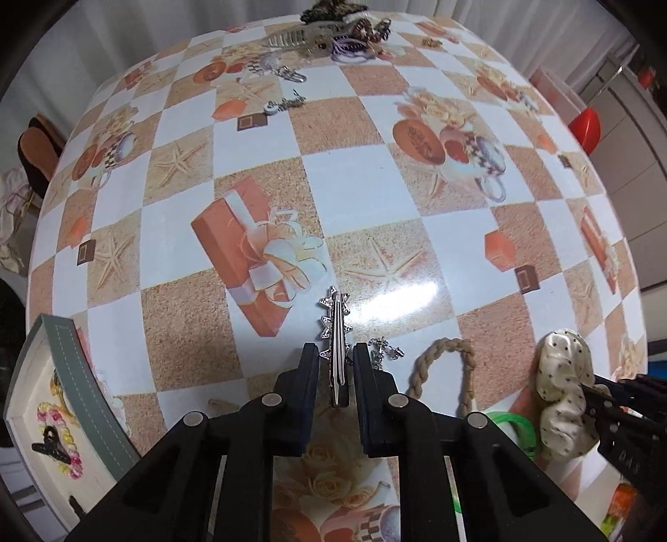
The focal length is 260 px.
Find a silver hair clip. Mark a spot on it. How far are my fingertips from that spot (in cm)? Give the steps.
Where the fingertips would meet: pixel (335, 351), depth ≈ 13.1 cm
Silver hair clip: pixel (334, 332), depth ≈ 13.2 cm
Ahead = object depth - fingertip depth = 13.2 - 13.1 = 0.1 cm
Right of the fingertips ≈ -0.1 cm
Down from the fingertips ≈ -1.0 cm
Total distance = √(ahead² + right² + down²) = √(0.1² + (-0.1)² + (-1.0)²) = 1.0 cm
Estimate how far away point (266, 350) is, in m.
0.132
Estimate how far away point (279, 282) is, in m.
0.141
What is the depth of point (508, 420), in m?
0.125
